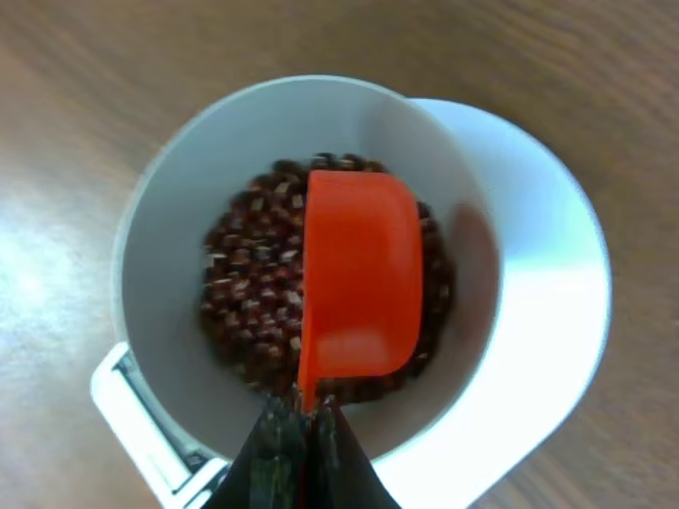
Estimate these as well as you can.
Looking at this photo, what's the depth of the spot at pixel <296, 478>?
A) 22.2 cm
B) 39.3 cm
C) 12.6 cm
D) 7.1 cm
D
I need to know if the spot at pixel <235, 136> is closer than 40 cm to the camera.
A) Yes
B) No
A
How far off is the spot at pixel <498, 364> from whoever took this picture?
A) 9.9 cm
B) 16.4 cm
B
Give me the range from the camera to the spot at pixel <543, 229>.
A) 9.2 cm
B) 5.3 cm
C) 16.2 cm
C
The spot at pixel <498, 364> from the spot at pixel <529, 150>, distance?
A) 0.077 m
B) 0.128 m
A
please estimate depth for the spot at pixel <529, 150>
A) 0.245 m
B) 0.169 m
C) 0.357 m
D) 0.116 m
B
